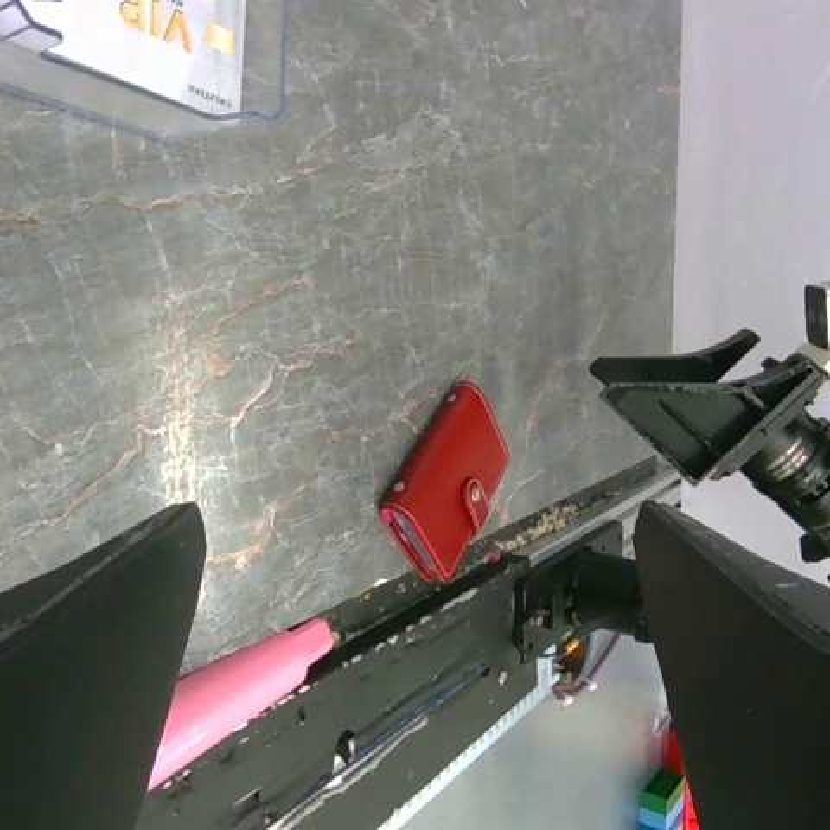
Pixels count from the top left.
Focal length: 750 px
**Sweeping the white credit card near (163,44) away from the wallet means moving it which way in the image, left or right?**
Left

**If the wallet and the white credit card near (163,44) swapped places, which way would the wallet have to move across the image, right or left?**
Left

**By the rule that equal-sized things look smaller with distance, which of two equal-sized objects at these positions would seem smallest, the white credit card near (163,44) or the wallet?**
The wallet

